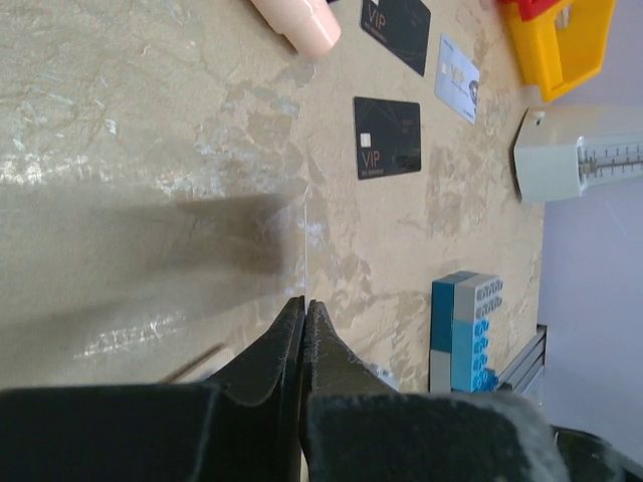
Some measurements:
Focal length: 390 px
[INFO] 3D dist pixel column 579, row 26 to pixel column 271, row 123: 507 mm
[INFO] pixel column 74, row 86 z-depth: 137 mm
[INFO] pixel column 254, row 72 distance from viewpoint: 193 mm
